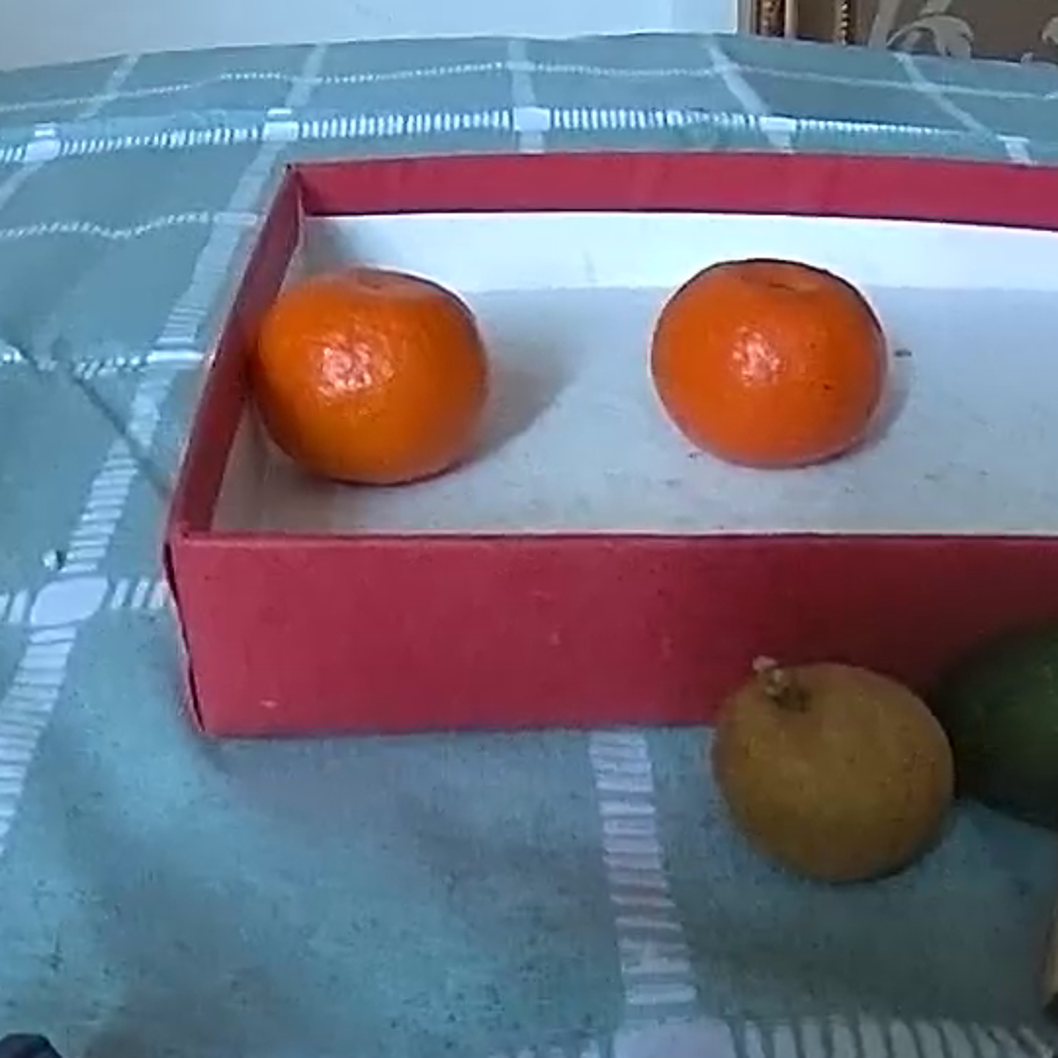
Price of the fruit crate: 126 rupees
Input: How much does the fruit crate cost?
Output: 126 rupees
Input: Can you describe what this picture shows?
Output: Two orange citrus fruits sit in a shallow red box with a white inside, with a brownish round fruit and a dark green object in front of it on a checked cloth.
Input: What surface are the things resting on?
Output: They are on a surface covered with a blue-green cloth that has a white checked pattern.
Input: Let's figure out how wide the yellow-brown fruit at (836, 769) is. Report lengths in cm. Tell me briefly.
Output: Around 3.1cm across.
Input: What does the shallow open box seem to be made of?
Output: Cardboard
